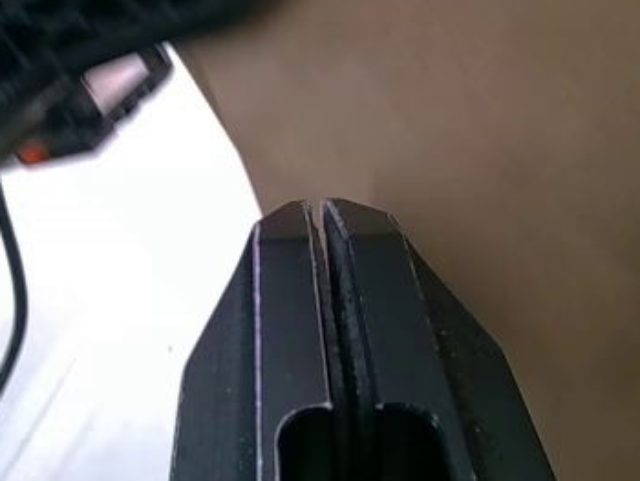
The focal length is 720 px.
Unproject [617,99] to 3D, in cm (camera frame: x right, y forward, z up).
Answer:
(3.5, 8.6, 1.7)

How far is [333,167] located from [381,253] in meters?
0.04

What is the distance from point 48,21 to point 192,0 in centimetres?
3.0

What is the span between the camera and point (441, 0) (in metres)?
0.09

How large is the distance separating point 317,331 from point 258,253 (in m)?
0.01

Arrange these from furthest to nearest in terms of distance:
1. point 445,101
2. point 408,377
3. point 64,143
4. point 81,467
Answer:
point 81,467
point 64,143
point 445,101
point 408,377

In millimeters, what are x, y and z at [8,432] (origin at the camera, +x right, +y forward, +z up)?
(-129, 297, -80)

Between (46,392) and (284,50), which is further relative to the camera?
(46,392)

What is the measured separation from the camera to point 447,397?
2.51 inches

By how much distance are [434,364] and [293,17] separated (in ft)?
0.22

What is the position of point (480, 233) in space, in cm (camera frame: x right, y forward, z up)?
(2.2, 10.0, 0.1)

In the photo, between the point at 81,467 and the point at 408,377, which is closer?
the point at 408,377

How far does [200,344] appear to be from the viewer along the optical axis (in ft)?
0.23

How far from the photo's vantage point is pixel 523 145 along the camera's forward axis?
0.09m

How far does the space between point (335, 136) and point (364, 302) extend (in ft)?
0.16

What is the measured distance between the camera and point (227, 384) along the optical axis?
0.215ft

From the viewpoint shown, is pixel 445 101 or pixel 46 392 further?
pixel 46 392

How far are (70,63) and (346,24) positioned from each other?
0.188 feet

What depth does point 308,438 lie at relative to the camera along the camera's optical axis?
6.3cm

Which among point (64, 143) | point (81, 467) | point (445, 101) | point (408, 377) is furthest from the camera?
point (81, 467)

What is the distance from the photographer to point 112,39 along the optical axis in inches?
4.99

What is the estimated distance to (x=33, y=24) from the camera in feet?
0.42

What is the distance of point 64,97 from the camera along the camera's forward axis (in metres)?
0.14
